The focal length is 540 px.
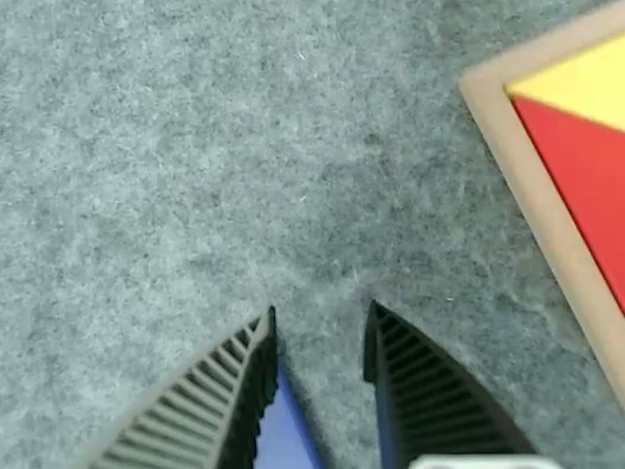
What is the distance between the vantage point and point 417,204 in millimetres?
184

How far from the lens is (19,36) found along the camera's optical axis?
0.21 m

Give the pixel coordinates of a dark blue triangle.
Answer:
[291,464]

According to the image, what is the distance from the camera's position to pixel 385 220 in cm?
18.5

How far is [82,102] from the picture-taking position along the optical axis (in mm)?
205

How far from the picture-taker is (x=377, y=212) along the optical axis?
18.5cm

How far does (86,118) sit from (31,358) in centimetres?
8.9

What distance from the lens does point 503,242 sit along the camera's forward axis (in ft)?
0.59

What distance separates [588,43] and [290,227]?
0.11 meters

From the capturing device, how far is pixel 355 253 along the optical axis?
0.603ft

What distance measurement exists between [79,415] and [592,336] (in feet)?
0.56

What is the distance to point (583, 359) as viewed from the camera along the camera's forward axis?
17.1cm

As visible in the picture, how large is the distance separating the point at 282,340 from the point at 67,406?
77 millimetres

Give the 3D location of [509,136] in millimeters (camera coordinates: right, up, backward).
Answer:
(64, 32, -174)

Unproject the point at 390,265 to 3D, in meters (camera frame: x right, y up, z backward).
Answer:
(0.027, -0.010, -0.182)
